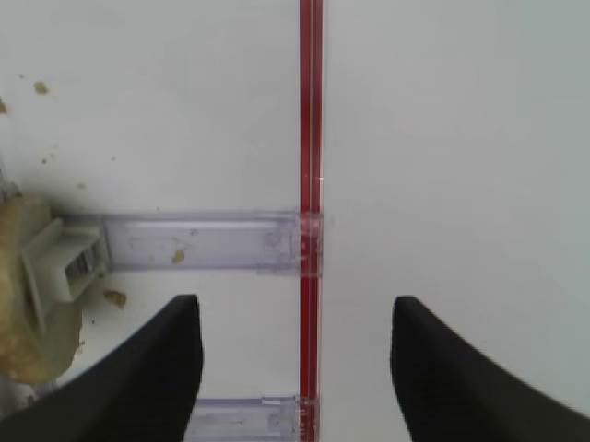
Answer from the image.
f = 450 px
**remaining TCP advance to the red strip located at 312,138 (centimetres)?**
12.3 centimeters

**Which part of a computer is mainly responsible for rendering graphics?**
The GPU (graphics processing unit)

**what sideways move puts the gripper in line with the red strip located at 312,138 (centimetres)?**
Right by 0.8 centimeters

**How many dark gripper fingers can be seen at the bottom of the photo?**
There are two dark gripper fingers.

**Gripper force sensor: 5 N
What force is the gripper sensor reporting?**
The gripper force sensor reports 5 N.

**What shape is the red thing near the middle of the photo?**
It is a long, thin, straight band.

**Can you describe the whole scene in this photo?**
A pale surface is crossed by a narrow red line and some translucent, pale purple bands. A brown, rounded object with a whitish piece against it sits at the left edge, with small brown bits scattered nearby. Dark gripper fingers reach in from the bottom.

